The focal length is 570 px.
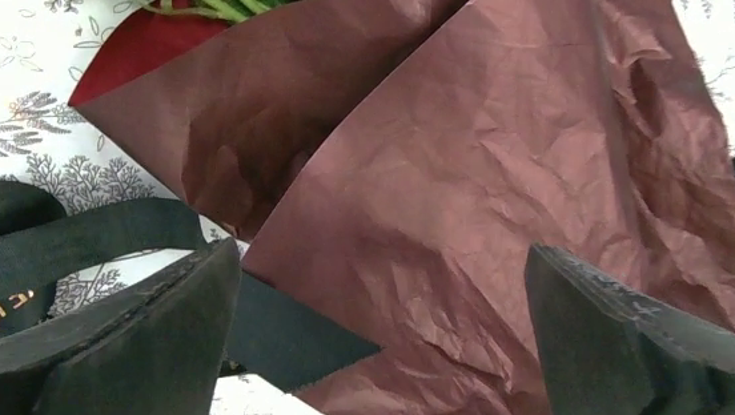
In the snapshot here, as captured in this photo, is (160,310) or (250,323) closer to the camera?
(160,310)

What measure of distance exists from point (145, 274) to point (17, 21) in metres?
0.12

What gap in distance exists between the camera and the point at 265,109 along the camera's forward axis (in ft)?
0.71

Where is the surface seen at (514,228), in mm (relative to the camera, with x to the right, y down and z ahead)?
(54, 7, 208)

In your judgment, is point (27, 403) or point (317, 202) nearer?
point (27, 403)

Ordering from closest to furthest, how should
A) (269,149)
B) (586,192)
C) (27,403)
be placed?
(27,403), (586,192), (269,149)

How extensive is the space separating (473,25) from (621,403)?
12.2cm

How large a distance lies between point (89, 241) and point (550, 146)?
19.3 cm

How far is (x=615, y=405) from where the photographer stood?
8.9 cm

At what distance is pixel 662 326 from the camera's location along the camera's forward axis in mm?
87

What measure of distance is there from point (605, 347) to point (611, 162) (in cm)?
12.4

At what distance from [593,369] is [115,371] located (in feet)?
0.25

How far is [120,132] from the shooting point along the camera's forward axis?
0.20 m

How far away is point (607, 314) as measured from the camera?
93 mm

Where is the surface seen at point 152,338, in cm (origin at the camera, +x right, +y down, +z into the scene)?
(-3.5, 2.2, 9.6)

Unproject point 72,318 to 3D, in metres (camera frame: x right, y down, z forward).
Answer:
(-0.048, 0.018, 0.096)

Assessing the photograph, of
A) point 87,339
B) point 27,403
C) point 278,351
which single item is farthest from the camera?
point 278,351

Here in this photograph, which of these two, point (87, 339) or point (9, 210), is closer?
point (87, 339)

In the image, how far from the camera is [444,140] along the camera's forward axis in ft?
0.63

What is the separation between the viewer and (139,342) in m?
0.09

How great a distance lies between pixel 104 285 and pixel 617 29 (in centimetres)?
25.0

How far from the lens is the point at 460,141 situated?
19.2 cm

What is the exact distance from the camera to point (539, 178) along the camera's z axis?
19.9cm
